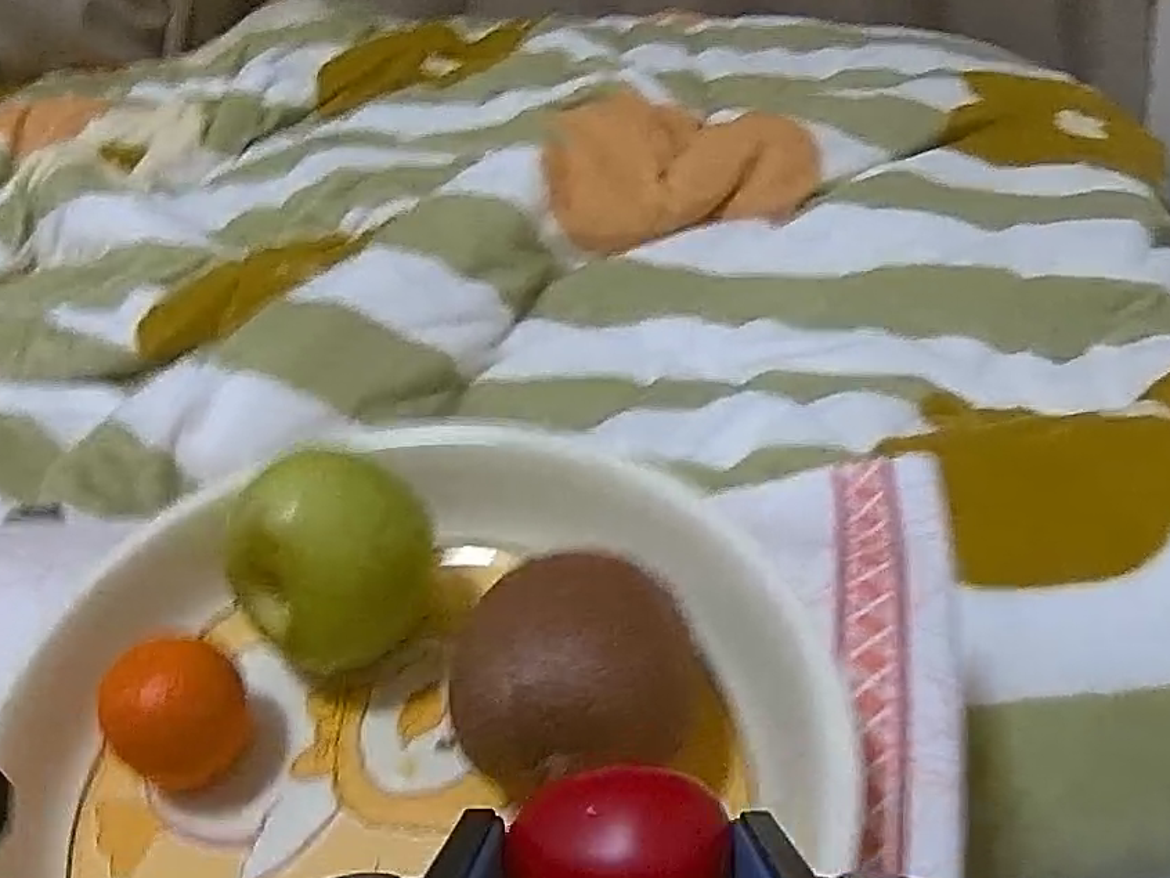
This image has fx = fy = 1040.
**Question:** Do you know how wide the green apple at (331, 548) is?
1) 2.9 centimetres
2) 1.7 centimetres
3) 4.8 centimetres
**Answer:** 3)

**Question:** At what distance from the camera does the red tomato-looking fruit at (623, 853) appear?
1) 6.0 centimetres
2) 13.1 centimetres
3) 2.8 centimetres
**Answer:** 2)

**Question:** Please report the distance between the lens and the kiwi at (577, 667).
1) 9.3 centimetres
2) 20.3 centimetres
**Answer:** 2)

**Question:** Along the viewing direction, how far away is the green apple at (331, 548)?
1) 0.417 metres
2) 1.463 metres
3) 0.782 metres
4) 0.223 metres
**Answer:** 4)

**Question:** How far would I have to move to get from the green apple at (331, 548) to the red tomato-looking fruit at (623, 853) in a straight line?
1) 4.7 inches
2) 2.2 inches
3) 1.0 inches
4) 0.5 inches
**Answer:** 1)

